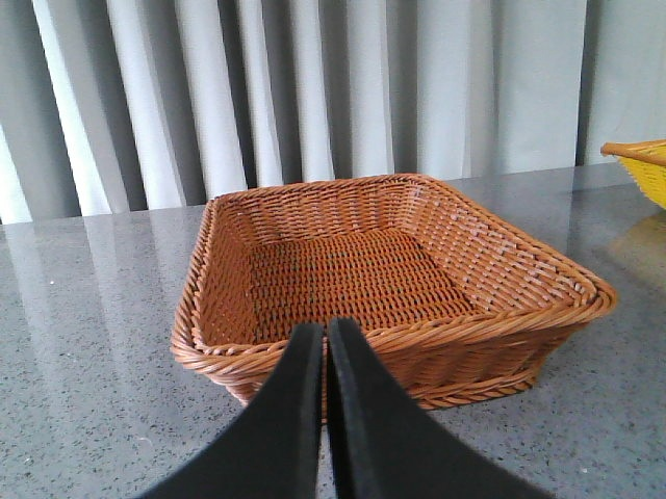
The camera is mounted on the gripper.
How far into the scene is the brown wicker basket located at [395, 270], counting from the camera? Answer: approximately 459 millimeters
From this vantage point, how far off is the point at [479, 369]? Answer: approximately 285 millimeters
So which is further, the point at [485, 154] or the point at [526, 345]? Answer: the point at [485, 154]
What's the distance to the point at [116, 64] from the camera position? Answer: approximately 723 millimeters
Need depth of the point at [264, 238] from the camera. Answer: approximately 547 millimeters
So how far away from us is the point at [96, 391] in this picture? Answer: approximately 339 millimeters
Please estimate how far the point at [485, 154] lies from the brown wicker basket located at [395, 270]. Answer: approximately 427 millimeters
